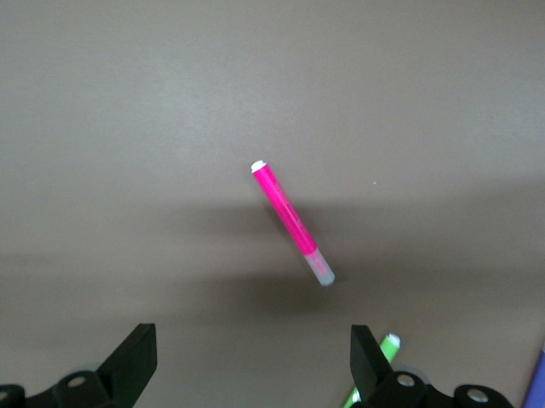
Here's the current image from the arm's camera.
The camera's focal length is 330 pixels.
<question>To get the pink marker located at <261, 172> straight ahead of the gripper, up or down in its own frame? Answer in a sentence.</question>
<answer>For pointing at the pink marker located at <261, 172>, the required vertical shift in the gripper's own frame is up.</answer>
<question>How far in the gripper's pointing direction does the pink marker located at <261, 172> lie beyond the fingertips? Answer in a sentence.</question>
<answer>The approach-axis offset between the TCP and the pink marker located at <261, 172> is 13.3 centimetres.</answer>
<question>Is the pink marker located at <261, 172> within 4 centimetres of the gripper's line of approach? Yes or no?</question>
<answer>No.</answer>
